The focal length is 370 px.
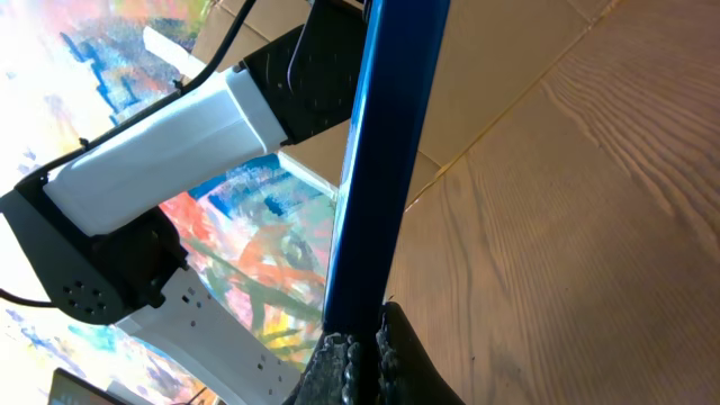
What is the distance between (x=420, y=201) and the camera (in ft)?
2.817

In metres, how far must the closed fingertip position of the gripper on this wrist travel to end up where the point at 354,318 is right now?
0.021

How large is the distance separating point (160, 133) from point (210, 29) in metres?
0.618

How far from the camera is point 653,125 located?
400mm

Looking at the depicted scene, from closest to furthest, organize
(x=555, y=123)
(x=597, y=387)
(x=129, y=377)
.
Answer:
(x=597, y=387)
(x=555, y=123)
(x=129, y=377)

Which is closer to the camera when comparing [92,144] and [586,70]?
[92,144]

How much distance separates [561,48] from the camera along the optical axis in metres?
0.664

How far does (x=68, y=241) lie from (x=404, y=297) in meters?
0.520

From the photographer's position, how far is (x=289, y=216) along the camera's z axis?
3.235ft

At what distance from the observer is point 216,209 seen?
1005 millimetres

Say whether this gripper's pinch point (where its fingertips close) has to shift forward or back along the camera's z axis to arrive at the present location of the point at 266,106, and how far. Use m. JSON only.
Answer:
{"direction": "forward", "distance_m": 0.120}

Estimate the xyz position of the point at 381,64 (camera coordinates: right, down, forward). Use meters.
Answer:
(0.004, -0.023, 0.062)

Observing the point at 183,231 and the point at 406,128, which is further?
the point at 183,231

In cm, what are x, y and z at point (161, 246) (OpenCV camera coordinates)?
(-17.7, 4.2, 33.0)

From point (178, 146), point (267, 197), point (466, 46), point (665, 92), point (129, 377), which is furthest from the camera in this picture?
point (129, 377)

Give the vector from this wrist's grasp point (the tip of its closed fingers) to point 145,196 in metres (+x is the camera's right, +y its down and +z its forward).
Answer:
(-0.151, -0.038, 0.166)

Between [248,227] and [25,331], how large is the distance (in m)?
1.123

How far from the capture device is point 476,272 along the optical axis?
1.714 ft

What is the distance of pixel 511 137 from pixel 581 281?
1.171 ft

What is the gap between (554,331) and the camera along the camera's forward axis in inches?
14.20

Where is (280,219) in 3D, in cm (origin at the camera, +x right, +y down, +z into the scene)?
(-20.7, 5.2, 99.5)

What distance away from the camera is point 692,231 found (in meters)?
0.303

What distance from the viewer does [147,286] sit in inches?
12.12

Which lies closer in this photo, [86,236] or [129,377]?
[86,236]

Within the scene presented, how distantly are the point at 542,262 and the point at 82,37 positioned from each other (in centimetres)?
99.6

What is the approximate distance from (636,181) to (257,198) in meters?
0.811

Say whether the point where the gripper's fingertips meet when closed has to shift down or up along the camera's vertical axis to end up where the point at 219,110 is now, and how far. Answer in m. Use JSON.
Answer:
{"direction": "up", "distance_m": 0.090}
